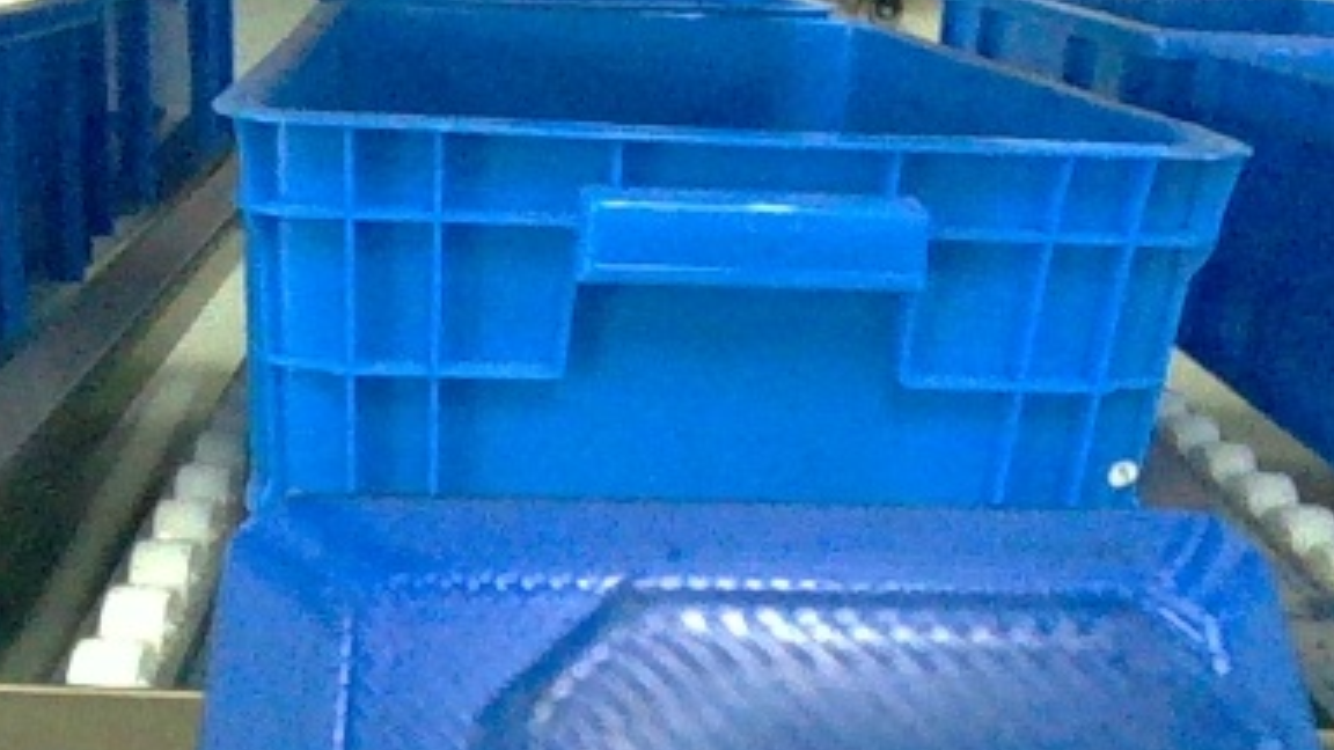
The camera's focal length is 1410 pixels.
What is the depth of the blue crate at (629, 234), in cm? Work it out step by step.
Actual size ~ 29.5 cm
Endpoints: (247, 231), (1205, 241)
Size in the image = sqrt((1205 - 247)**2 + (241 - 231)**2) = 958 px
Distance = focal length * actual size / size in the image = 1410 * 29.5 / 958 = 43.4 cm
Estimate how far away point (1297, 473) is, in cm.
71.3
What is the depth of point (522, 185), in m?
0.415
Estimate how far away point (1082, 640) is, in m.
0.080
